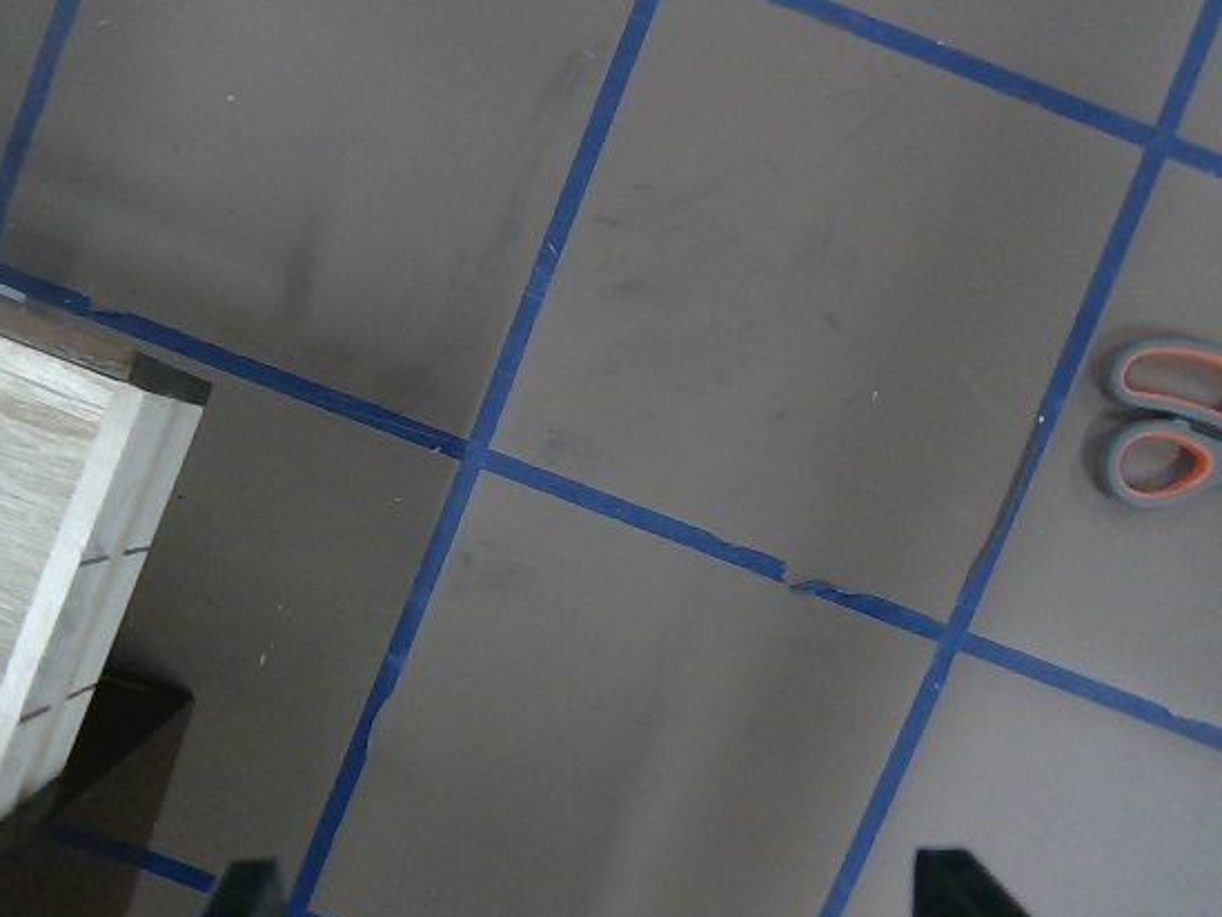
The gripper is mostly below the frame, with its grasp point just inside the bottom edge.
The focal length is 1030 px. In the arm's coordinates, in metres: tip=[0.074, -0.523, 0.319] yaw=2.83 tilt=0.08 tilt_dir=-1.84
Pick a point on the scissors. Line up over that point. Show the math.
Scissors: pixel (1160, 459)
Spot straight below the gripper: (549, 607)
Offset right in the image: about 0.282 m
Offset up in the image: about 0.061 m
Image right, in the arm's axes = (cos(yaw), sin(yaw)) = (cos(2.83), sin(2.83)) = (-0.952, 0.307)
Image up, in the arm's axes = (-sin(yaw), cos(yaw)) = (-0.307, -0.952)
Move = offset right * image right + offset up * image up = 0.282 * (-0.952, 0.307) + 0.061 * (-0.307, -0.952) = (-0.287, 0.029) m
Goal = tip + move = (0.074, -0.523) + (-0.287, 0.029) = (-0.213, -0.494) m
Length of the move = sqrt((-0.287)^2 + 0.029^2) = 0.288 m
Already lined up (within 0.02 m)? 0.288 >= 0.02, so no
